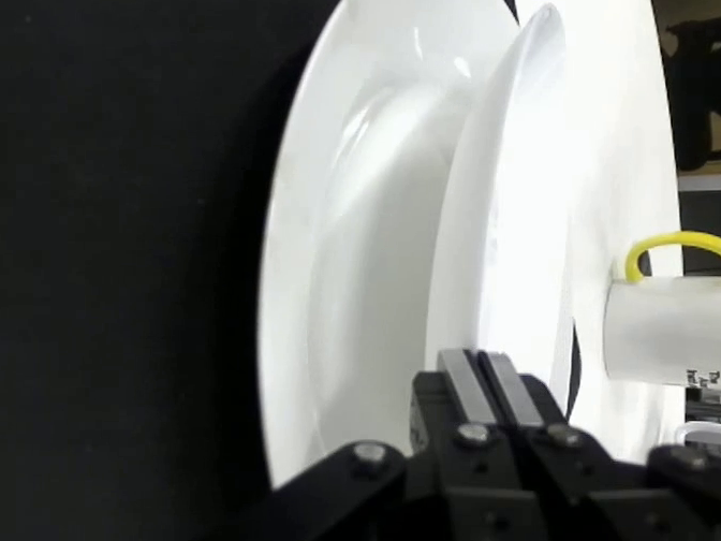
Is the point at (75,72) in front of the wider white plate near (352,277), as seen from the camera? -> yes
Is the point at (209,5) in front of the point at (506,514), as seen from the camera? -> no
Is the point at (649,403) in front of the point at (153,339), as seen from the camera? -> no
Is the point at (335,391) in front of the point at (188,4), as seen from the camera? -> no
